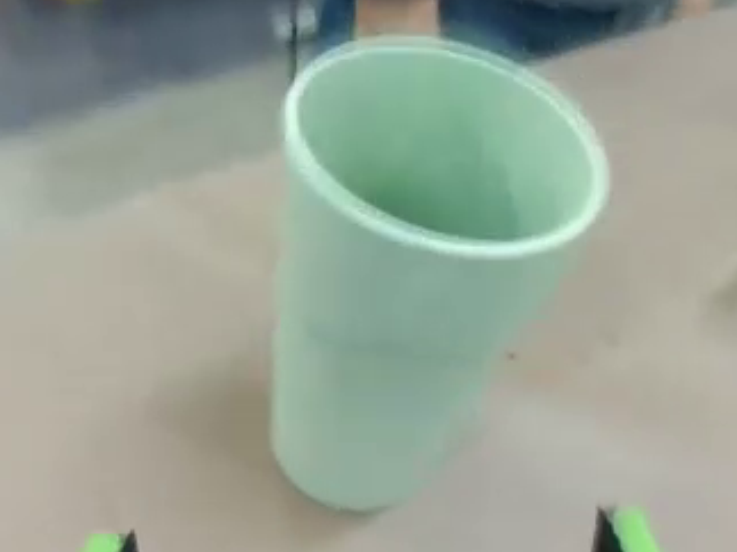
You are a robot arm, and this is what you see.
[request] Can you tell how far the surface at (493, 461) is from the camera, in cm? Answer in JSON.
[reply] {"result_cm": 34.1}
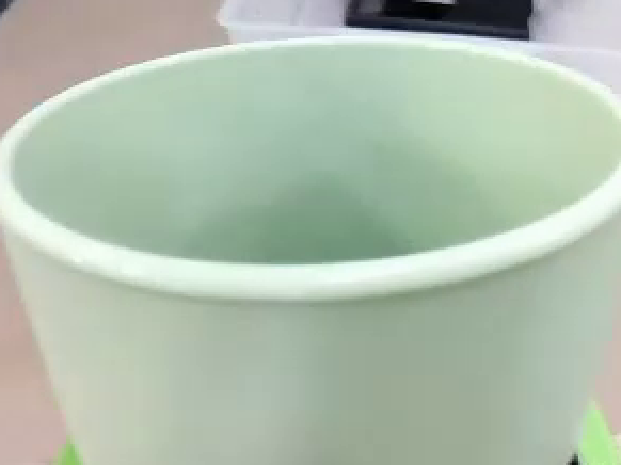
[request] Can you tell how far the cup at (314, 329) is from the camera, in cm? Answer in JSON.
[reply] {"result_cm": 6.5}
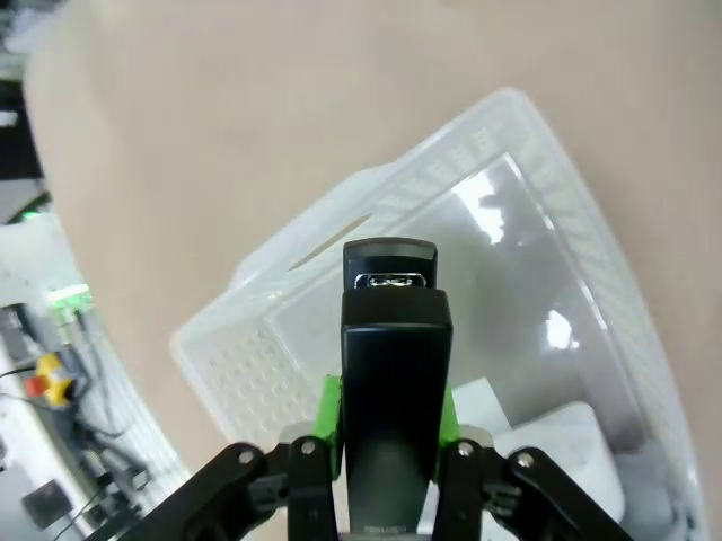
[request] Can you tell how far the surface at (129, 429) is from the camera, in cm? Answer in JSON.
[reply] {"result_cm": 61.7}
